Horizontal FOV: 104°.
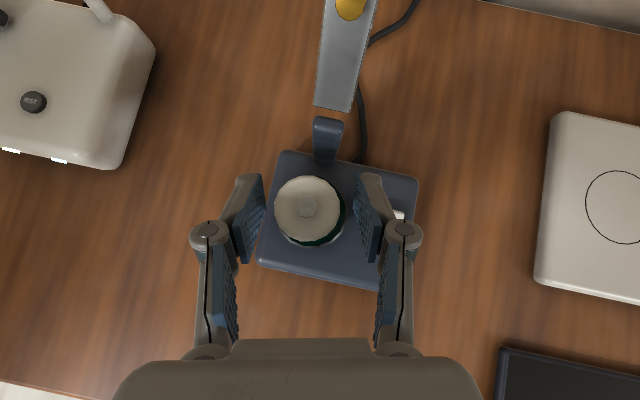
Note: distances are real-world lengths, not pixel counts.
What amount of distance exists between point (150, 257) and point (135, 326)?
5.5 cm

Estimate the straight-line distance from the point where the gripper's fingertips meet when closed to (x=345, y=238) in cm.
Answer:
5.6

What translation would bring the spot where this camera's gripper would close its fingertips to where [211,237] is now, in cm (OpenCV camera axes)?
(-3.6, 1.2, -4.0)

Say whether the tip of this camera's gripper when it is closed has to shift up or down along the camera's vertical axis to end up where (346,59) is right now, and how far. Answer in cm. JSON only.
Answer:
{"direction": "up", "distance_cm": 5.7}

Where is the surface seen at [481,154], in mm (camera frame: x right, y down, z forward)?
(144, -41, 225)

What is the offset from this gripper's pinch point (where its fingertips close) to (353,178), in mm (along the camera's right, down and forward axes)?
(30, -18, 48)

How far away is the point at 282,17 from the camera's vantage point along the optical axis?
0.24m

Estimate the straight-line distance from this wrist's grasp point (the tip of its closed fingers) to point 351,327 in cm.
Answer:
12.8

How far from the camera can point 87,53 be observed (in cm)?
18.6

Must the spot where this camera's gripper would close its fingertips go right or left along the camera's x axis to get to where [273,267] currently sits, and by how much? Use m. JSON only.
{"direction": "left", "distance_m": 0.027}

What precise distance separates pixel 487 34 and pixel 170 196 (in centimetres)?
32.5

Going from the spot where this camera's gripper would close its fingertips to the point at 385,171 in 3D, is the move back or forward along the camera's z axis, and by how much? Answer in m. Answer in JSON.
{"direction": "forward", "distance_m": 0.052}

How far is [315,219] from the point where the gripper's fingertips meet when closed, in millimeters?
19

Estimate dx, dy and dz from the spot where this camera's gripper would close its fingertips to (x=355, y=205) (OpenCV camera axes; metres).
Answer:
(0.026, 0.001, 0.007)

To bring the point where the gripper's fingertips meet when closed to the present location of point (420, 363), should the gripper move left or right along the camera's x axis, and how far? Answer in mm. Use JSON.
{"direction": "right", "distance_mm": 26}

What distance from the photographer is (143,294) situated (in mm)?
206

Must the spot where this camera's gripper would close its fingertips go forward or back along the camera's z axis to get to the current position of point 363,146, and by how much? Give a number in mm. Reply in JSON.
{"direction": "forward", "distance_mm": 79}

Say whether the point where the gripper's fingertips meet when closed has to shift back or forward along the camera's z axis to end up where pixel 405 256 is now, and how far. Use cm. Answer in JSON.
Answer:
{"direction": "back", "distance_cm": 3.7}

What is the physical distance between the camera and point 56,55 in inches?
7.29

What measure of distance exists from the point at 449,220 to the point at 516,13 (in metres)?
0.21
